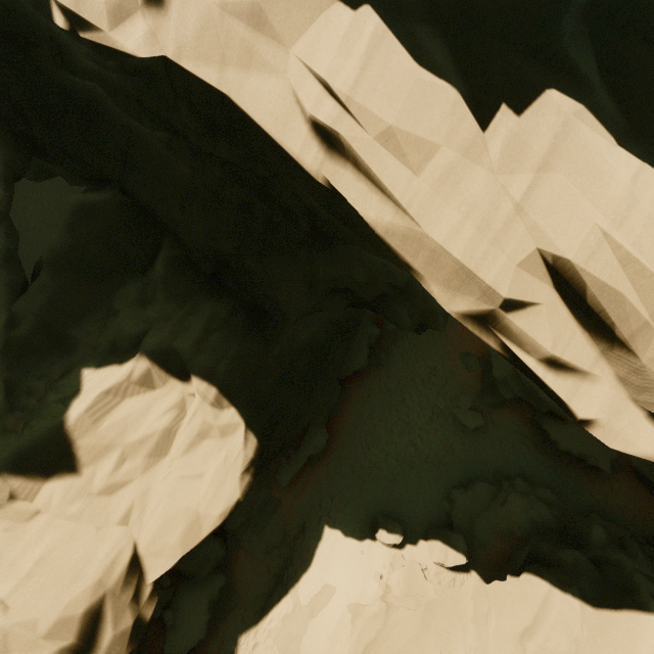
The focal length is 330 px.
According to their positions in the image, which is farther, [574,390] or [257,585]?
[257,585]

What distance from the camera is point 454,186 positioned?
202 inches

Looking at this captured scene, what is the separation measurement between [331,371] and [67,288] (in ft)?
32.7

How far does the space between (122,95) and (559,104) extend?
8599mm

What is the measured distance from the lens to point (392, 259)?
727 cm

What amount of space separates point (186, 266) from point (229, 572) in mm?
12244

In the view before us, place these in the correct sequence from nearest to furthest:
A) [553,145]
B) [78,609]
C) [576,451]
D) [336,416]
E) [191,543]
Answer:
[553,145] → [78,609] → [191,543] → [336,416] → [576,451]

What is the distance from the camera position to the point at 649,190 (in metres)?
4.82

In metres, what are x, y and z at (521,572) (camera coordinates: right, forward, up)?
(6.91, 11.60, -8.72)

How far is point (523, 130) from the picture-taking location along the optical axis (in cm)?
489

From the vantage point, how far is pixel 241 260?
1056cm

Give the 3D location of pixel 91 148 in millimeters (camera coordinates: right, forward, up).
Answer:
(-7197, 9992, 5449)

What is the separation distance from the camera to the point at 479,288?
5.26m

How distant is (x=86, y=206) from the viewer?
10141 mm

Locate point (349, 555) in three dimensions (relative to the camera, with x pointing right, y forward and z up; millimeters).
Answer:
(1010, 14367, -10035)

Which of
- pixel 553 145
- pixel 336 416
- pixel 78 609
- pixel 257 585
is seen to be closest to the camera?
pixel 553 145

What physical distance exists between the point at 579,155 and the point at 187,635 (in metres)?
17.5

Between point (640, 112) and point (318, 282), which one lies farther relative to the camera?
point (318, 282)

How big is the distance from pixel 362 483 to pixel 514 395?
35.9ft

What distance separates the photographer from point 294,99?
559 centimetres

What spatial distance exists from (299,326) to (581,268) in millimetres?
9847

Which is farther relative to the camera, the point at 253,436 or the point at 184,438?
the point at 253,436

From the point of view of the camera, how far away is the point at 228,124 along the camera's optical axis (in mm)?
6785
